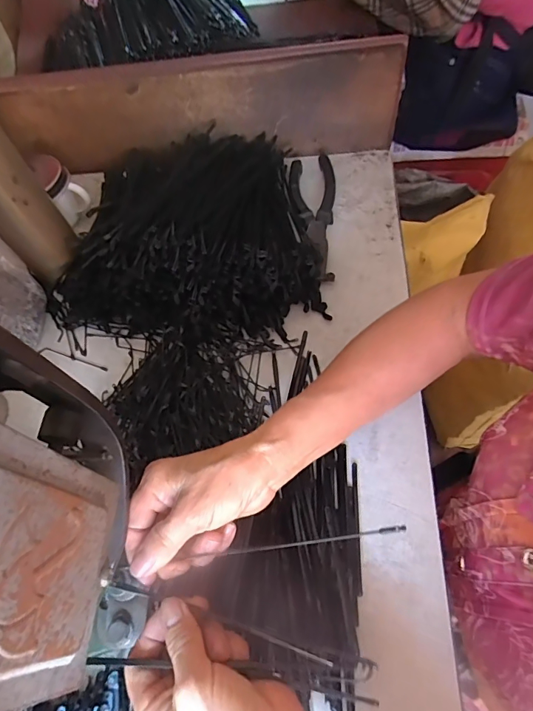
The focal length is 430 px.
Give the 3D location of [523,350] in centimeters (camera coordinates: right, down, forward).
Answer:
(17.8, -0.2, 29.5)

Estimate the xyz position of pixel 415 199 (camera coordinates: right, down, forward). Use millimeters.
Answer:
(259, -268, 755)

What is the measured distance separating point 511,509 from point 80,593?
24.5 centimetres

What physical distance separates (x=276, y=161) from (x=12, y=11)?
21.37 inches

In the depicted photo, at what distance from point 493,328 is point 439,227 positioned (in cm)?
39.5

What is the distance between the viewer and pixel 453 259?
64.3cm

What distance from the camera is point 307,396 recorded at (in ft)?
0.993

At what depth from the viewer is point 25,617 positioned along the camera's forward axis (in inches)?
5.70

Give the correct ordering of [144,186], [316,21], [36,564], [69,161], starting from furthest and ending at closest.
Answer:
[316,21], [69,161], [144,186], [36,564]

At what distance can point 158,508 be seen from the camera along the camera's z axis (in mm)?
277

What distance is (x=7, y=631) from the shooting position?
0.136m

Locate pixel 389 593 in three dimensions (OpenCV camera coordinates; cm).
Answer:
(9.2, 17.7, 31.0)

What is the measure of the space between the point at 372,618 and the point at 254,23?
2.680 ft

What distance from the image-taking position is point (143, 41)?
0.663 metres

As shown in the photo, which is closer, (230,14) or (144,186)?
(144,186)

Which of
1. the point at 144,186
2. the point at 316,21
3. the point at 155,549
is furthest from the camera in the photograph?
the point at 316,21

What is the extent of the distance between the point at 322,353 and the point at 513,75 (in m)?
0.707

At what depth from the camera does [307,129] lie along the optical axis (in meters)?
0.521

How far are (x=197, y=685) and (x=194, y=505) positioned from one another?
3.58 inches

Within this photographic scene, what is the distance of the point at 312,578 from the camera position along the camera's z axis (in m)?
0.313

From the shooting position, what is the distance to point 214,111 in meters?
0.511

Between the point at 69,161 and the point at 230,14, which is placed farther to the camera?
the point at 230,14

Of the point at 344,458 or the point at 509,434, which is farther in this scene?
the point at 344,458
